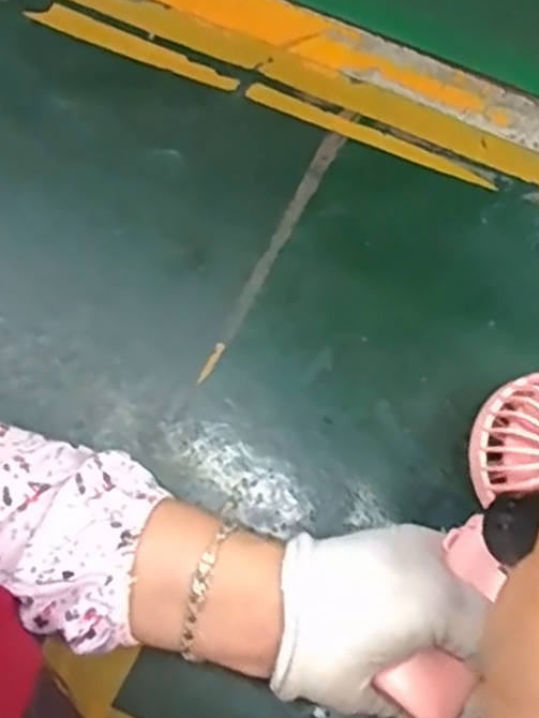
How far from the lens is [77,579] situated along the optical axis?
35.3cm

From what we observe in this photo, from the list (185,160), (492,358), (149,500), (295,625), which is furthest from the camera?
(185,160)

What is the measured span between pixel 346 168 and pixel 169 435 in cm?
19.2

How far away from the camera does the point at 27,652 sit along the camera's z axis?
32.6 centimetres

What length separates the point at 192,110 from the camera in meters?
0.49

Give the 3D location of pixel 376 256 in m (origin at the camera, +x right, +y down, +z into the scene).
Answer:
(0.064, -0.061, 0.460)

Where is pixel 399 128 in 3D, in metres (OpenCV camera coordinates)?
(0.082, -0.146, 0.481)

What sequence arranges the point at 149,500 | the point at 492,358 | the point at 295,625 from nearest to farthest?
the point at 295,625, the point at 149,500, the point at 492,358

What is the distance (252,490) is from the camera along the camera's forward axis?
431mm

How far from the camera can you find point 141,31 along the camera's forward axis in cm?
50.6

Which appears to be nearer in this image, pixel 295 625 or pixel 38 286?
pixel 295 625

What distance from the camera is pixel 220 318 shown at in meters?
0.46

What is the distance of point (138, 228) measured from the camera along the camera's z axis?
0.48 m

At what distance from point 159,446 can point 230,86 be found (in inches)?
9.16

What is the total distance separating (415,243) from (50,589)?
0.27 meters

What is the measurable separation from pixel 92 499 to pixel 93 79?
0.923 feet

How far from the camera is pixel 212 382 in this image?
449 millimetres

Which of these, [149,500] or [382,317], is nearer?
[149,500]

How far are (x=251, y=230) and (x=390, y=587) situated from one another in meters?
0.23

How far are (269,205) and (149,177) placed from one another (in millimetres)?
77

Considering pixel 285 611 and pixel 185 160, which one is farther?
pixel 185 160

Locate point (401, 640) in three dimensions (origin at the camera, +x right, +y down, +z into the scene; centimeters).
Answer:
(5.5, 11.5, 33.5)

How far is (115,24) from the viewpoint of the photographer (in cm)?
51.0
